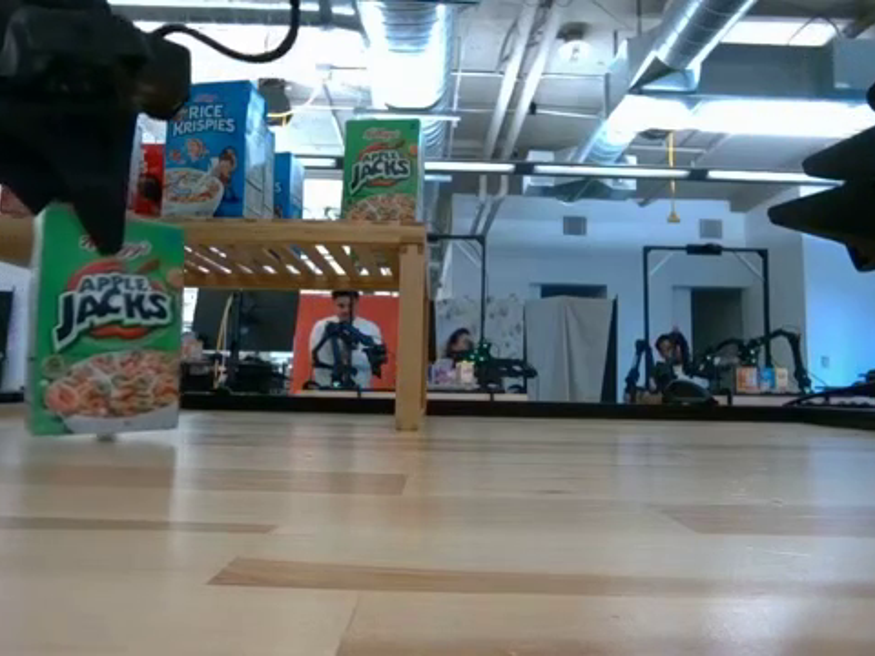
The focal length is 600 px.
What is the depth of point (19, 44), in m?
0.251
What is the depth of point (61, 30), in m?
0.254
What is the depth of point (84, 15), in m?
0.261
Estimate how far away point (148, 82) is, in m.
0.358
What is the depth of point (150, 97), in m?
0.374
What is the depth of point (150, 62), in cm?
29.2
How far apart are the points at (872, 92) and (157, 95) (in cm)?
46.8
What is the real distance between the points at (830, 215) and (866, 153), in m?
0.071
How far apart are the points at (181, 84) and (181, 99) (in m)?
0.023
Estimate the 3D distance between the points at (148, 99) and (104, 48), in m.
0.118
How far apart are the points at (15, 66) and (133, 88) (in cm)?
10.5
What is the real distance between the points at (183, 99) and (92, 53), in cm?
11.5
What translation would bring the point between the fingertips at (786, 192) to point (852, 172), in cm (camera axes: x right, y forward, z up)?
1.3, -3.9, 0.2
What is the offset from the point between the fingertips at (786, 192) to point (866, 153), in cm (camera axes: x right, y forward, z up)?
2.0, -4.0, 1.2
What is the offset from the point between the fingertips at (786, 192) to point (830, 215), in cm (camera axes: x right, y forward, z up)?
4.3, 2.4, -1.0
